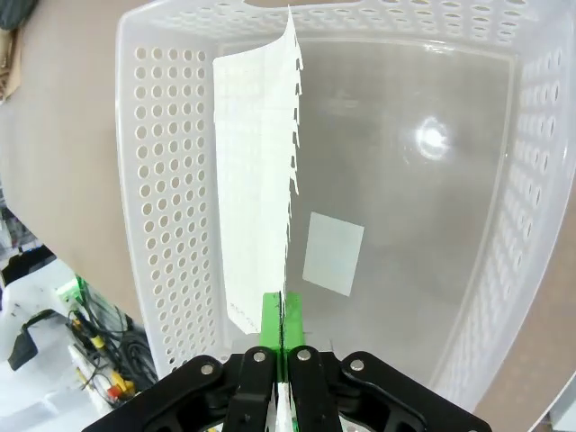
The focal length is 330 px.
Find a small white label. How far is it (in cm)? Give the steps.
Position in the image: (333, 255)
Edges: (306, 248), (357, 260)
Apparent size = √((357 - 306)² + (260 - 248)²) = 52 px
Actual size ≈ 3.4 cm
Distance from the camera = focal length · actual size / apparent size = 330 · 3.4 / 52 = 21.6 cm
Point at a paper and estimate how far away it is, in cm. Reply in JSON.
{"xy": [256, 180], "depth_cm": 20.9}
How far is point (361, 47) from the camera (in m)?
0.155
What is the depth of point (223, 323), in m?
0.285
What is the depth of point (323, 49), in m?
0.166
